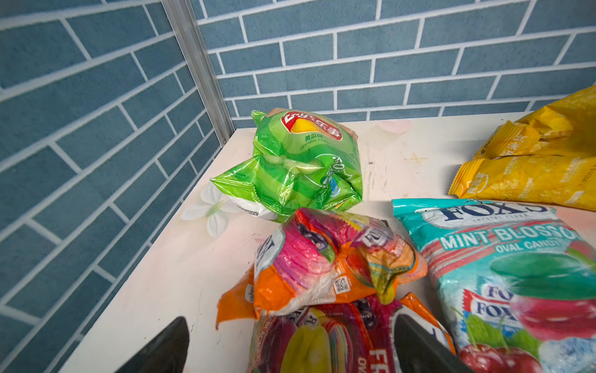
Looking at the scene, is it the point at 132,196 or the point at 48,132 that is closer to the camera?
the point at 48,132

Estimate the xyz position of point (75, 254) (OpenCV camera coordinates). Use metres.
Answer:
(-0.250, 0.054, 0.242)

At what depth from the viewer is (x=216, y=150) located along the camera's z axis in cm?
48.2

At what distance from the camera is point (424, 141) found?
305 millimetres

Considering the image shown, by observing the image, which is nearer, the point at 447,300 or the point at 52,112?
the point at 447,300

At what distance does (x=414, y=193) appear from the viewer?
0.241 metres

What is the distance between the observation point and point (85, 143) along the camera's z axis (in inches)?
9.77

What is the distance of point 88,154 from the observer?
0.251m

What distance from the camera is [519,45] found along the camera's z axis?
288mm

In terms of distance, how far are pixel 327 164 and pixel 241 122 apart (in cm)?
34.6

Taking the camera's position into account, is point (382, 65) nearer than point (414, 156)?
No

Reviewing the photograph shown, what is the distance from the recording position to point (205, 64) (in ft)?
1.299

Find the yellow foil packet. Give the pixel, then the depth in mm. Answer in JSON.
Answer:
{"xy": [533, 168], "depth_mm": 187}

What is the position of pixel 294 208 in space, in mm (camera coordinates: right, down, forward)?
(3, 4, 196)

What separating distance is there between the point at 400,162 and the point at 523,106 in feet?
0.792

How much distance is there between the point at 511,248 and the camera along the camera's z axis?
0.143 m

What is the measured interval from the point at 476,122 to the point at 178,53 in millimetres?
501

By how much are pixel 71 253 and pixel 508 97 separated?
634 millimetres

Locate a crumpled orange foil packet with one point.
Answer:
[322, 264]
